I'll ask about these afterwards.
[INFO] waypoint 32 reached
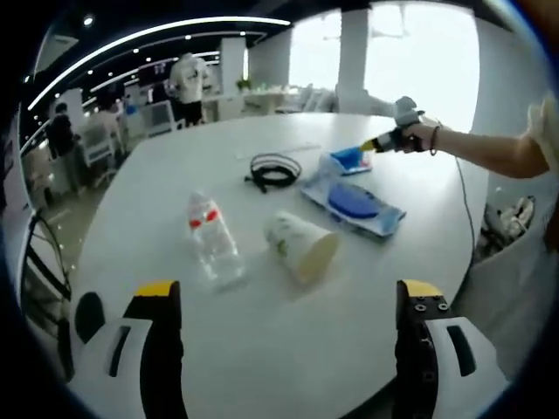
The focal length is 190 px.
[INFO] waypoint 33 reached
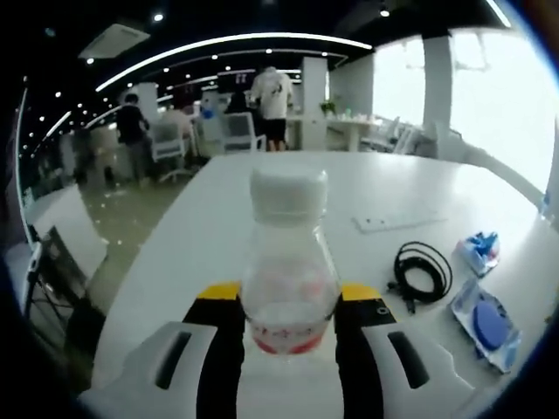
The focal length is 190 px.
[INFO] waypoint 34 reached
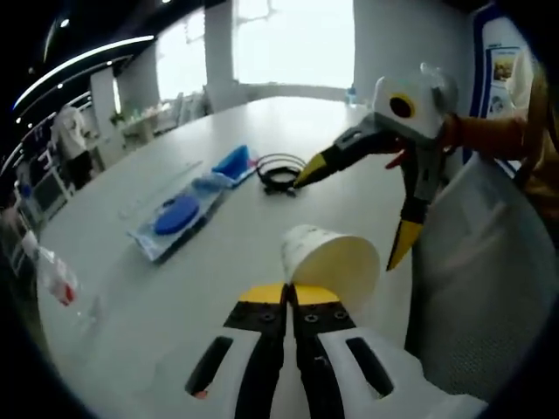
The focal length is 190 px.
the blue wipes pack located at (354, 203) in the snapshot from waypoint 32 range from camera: 33.3 cm
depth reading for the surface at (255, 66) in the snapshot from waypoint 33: 463.4 cm
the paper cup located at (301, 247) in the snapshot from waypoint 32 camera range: 19.4 cm
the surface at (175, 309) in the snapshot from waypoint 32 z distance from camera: 6.8 cm
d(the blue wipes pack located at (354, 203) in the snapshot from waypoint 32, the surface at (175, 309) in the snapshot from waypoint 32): 32.6 cm
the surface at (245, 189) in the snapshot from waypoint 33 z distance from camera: 49.2 cm
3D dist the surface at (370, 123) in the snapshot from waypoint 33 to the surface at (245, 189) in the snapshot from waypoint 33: 306.1 cm
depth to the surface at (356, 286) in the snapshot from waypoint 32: 21.2 cm
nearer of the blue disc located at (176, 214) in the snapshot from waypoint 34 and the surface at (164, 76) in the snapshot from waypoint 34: The blue disc located at (176, 214) in the snapshot from waypoint 34
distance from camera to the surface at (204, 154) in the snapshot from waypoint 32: 53.5 cm
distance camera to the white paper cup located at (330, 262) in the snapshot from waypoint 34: 11.0 cm
